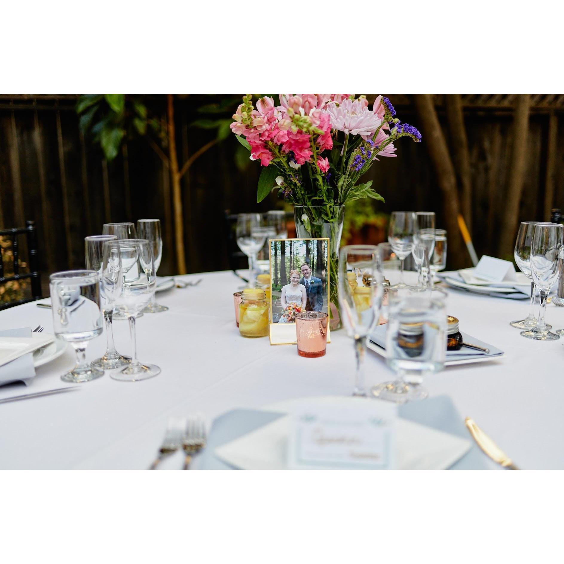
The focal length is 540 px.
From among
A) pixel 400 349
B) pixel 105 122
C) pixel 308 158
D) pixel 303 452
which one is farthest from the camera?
pixel 105 122

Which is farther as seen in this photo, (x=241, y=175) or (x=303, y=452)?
(x=241, y=175)

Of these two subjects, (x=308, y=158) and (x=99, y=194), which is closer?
(x=308, y=158)

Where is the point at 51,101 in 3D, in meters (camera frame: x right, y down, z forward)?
(-1.66, -1.30, 3.87)

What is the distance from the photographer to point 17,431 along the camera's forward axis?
84cm

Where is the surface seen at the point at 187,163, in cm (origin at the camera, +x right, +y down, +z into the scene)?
(-73, -91, 414)

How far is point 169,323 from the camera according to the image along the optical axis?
144 cm

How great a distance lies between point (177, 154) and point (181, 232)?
599 mm

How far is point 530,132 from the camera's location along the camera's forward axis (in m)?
4.37

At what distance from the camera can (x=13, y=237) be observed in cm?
195

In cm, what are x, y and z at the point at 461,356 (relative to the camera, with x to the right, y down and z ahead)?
(36, 15, 109)

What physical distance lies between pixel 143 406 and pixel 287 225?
3180 mm

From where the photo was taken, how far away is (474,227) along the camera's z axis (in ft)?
14.9

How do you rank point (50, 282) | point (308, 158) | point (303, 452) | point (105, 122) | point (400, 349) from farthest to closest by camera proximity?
point (105, 122) → point (308, 158) → point (50, 282) → point (400, 349) → point (303, 452)

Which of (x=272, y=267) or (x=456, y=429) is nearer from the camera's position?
(x=456, y=429)

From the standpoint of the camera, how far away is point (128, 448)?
79 centimetres

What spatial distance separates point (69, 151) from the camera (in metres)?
3.98

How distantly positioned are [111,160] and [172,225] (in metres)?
0.67

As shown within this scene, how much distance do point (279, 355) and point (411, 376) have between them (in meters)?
0.36

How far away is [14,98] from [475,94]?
11.3 ft

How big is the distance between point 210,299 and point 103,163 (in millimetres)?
2767

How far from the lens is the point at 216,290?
6.07 ft

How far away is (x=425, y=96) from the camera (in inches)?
150
